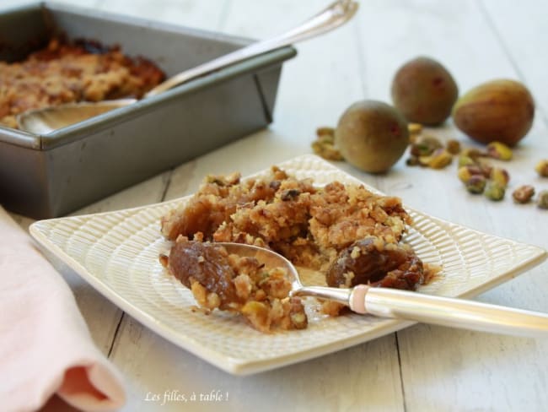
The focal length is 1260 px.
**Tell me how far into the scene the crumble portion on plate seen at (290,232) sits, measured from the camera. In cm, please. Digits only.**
55.8

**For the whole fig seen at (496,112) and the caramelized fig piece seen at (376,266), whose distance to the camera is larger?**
whole fig

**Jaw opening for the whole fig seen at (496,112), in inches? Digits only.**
1.4

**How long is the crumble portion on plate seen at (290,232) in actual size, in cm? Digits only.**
11.9

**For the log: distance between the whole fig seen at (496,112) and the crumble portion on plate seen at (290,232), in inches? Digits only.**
8.4

